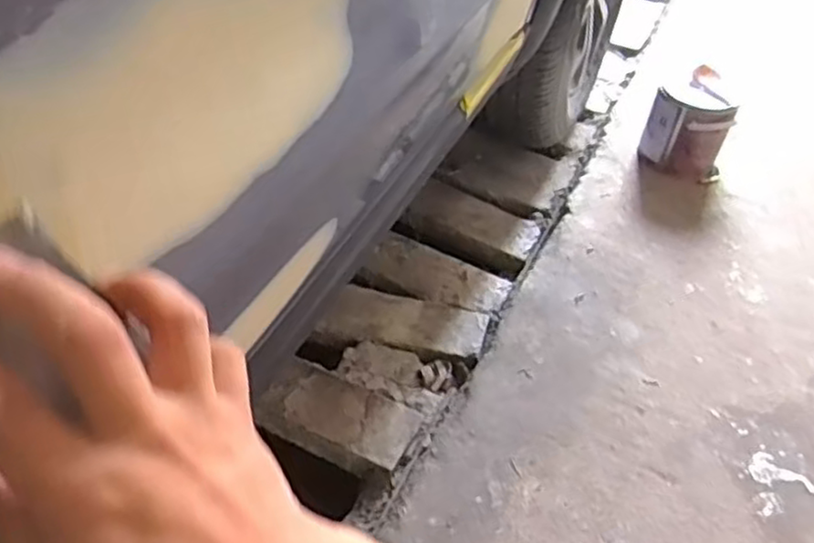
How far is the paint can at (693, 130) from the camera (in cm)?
137.7
